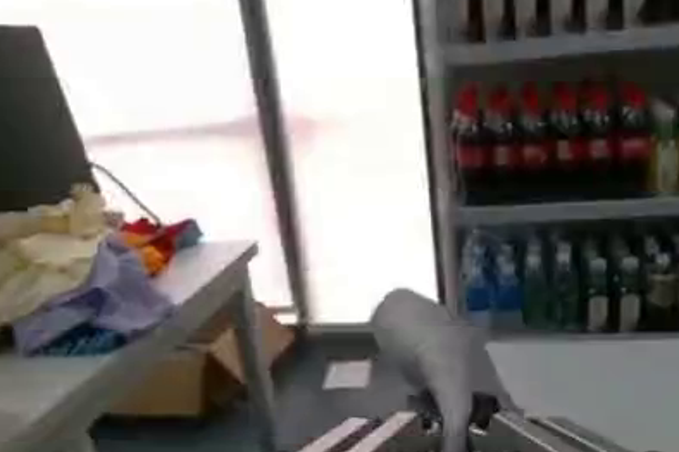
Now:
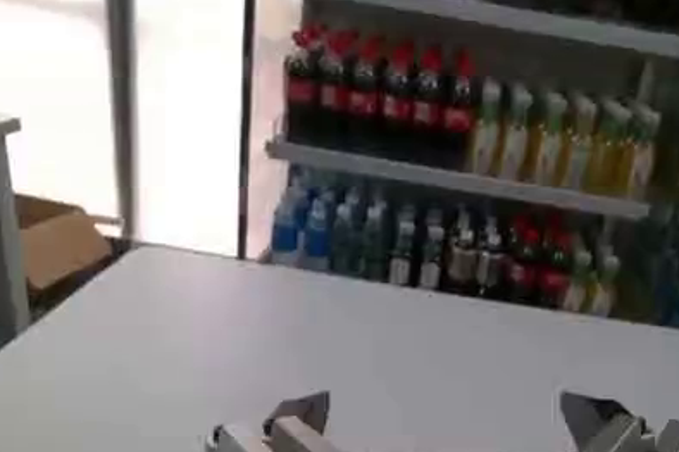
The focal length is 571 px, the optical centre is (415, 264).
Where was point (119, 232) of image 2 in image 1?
[296, 318]
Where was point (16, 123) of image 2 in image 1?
[255, 247]
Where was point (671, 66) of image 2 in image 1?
out of view
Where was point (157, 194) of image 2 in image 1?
[325, 276]
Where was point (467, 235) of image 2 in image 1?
[663, 259]
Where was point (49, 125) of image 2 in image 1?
[223, 234]
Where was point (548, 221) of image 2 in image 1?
out of view
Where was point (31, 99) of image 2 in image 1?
[206, 214]
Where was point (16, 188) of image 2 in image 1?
hidden
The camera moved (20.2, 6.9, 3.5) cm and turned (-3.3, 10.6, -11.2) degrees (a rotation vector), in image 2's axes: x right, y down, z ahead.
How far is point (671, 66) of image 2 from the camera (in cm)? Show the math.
In image 1: out of view, so can't triangulate
Depth by eye ≈ 152.1 cm
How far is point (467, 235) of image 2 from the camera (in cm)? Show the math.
In image 1: (663, 259)
Lens distortion: small
Corrected for the turn = (663, 259) rotated by (3.3, -10.6, 11.2) degrees = (546, 263)
Parallax in x = 546 - 467 = 79 px
Pixels from centre = 546 - 415 = 131 px
Depth = (focal length * move right - pixels from centre * move ahead) / parallax = (571 * 20.2 - 131 * 3.5) / 79 = (11534.2 - 458.5) / 79 = 11075.7 / 79 = 140.2 cm
